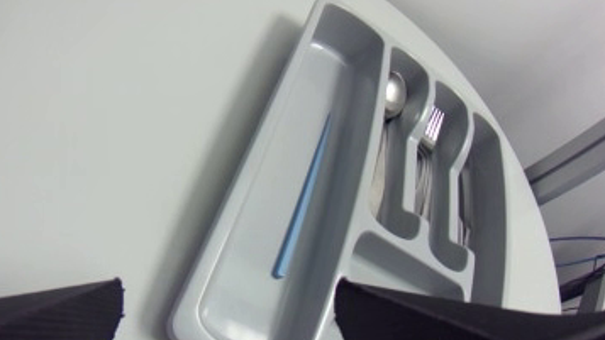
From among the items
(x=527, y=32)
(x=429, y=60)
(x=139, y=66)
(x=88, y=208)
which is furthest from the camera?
(x=527, y=32)

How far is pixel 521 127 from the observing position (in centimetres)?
79.8

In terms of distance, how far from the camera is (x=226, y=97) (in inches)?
12.51

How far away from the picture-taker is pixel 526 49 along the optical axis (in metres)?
0.648

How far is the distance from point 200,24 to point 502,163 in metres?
0.370

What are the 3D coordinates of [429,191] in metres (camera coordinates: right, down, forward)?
(0.136, 0.022, 0.394)

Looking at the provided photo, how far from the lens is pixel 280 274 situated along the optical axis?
0.260 m

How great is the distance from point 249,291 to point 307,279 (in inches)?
1.64

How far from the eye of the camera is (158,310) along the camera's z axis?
210 millimetres

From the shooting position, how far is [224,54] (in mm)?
343

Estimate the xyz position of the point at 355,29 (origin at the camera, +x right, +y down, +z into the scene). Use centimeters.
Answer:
(6.1, -15.2, 40.0)

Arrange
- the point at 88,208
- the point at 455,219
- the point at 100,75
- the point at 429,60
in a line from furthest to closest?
1. the point at 429,60
2. the point at 455,219
3. the point at 100,75
4. the point at 88,208

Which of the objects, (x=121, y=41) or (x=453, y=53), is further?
(x=453, y=53)

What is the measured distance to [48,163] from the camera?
0.213 m

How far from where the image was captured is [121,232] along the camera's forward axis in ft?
0.723

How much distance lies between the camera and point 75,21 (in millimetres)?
276

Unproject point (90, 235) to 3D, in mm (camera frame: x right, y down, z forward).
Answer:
(-129, 40, 209)

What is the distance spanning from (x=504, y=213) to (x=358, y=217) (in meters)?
0.218

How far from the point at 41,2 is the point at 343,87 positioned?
1.033 feet

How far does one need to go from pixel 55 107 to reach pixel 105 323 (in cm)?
21.3

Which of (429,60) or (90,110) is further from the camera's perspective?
(429,60)

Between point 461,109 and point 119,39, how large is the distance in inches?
14.70

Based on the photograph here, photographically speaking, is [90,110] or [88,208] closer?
[88,208]
